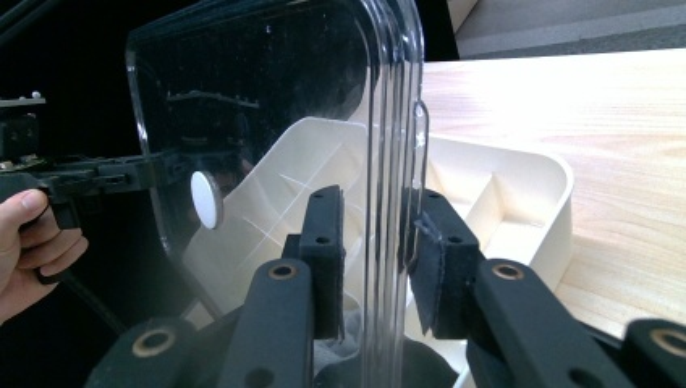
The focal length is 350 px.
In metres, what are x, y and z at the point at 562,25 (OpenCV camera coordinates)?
(0.850, -0.649, 1.346)

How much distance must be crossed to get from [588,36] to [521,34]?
0.851ft

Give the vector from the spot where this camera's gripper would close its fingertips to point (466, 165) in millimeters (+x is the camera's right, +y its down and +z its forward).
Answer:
(83, -27, 148)

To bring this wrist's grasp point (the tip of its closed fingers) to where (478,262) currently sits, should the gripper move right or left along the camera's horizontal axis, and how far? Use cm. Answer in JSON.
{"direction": "right", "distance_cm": 2.0}

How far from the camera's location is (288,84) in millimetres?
174

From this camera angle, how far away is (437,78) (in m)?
0.44

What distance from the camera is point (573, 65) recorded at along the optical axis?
1.103 feet

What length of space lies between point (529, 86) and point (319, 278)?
14.12 inches

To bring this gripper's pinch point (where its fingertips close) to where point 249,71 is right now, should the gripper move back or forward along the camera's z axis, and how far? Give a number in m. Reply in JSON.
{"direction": "forward", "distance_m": 0.079}

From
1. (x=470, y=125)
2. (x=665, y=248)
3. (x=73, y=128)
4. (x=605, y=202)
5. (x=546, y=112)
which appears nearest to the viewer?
(x=665, y=248)

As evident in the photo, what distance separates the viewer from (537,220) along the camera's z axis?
25.1cm

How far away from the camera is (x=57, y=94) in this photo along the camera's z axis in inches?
34.21

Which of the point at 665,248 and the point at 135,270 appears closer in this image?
the point at 665,248

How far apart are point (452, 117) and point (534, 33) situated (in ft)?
4.39

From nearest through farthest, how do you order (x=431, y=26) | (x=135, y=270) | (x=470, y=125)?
(x=470, y=125) → (x=135, y=270) → (x=431, y=26)

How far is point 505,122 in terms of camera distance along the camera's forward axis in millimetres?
338

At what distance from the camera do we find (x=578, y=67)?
33.2 cm

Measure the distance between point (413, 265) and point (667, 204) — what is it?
0.23 metres

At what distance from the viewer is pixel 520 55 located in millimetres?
1375

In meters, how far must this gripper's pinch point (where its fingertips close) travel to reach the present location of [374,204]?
0.03

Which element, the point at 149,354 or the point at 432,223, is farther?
the point at 432,223

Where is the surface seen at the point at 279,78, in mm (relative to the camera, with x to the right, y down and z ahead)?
(-32, -58, 177)

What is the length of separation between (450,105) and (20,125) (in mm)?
410

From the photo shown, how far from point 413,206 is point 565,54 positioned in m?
1.48

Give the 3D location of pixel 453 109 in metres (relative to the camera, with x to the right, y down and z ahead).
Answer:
(0.124, -0.093, 0.391)

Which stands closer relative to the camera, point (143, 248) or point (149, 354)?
point (149, 354)

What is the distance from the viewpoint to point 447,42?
47.00 inches
